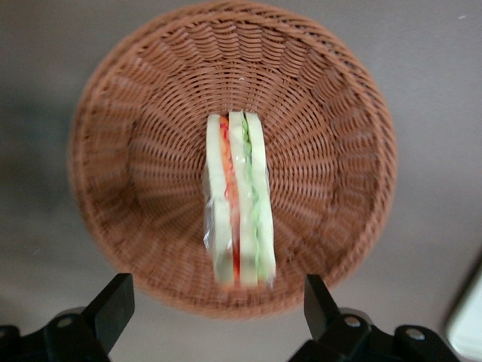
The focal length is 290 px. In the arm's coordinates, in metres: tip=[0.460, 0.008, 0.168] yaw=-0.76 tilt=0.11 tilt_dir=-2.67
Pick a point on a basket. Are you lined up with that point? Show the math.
Basket: at (135, 113)
Spot straight below the gripper: (228, 236)
Gap right in the picture ~ -0.096 m
Gap up in the picture ~ 0.088 m
Picture right, in the arm's axes = (cos(yaw), sin(yaw)) = (cos(-0.76), sin(-0.76)) = (0.725, -0.689)
Picture up, in the arm's axes = (-sin(yaw), cos(yaw)) = (0.689, 0.725)
Move = gap right * picture right + gap up * picture up = -0.096 * (0.725, -0.689) + 0.088 * (0.689, 0.725) = (-0.009, 0.130) m
New position = tip + move = (0.460, 0.008) + (-0.009, 0.130) = (0.451, 0.138) m
Distance to move = sqrt((-0.009)**2 + 0.130**2) = 0.130 m
Lined up (within 0.02 m)? 0.130 >= 0.02, so no
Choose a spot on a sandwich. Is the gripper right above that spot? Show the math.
Sandwich: at (239, 200)
Spot straight below the gripper: (228, 236)
Gap right in the picture ~ 0.008 m
Gap up in the picture ~ 0.023 m
Picture right, in the arm's axes = (cos(yaw), sin(yaw)) = (cos(-0.76), sin(-0.76)) = (0.725, -0.689)
Picture up, in the arm's axes = (-sin(yaw), cos(yaw)) = (0.689, 0.725)
Move = gap right * picture right + gap up * picture up = 0.008 * (0.725, -0.689) + 0.023 * (0.689, 0.725) = (0.022, 0.011) m
New position = tip + move = (0.460, 0.008) + (0.022, 0.011) = (0.482, 0.019) m
Distance to move = sqrt(0.022**2 + 0.011**2) = 0.025 m
Lined up (within 0.02 m)? 0.025 >= 0.02, so no
